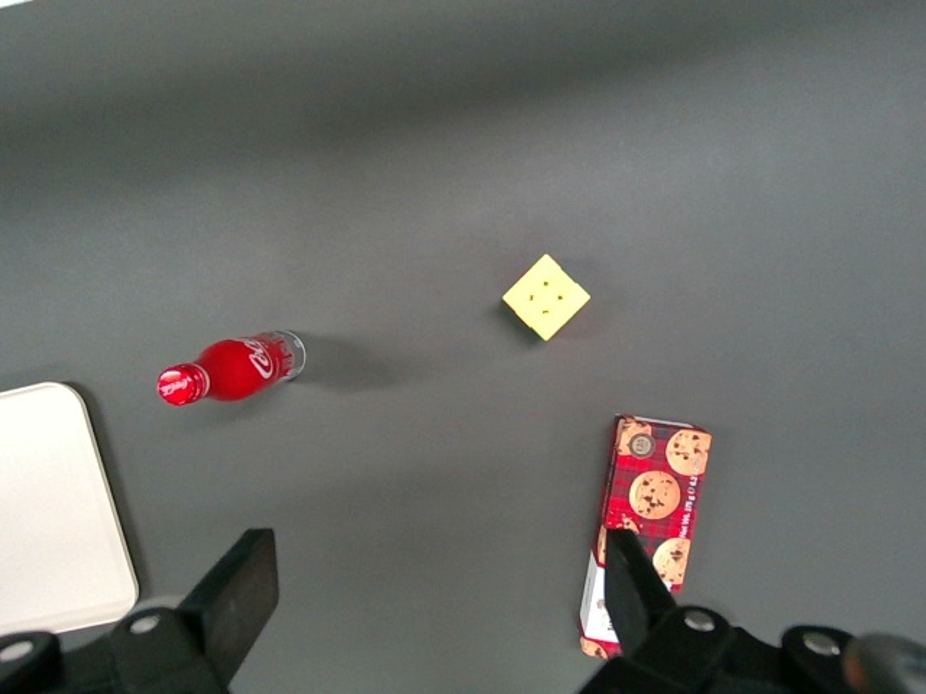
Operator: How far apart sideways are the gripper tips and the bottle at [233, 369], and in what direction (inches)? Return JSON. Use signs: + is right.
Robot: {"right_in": -7.1}
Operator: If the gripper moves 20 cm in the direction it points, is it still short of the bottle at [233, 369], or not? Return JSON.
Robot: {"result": true}
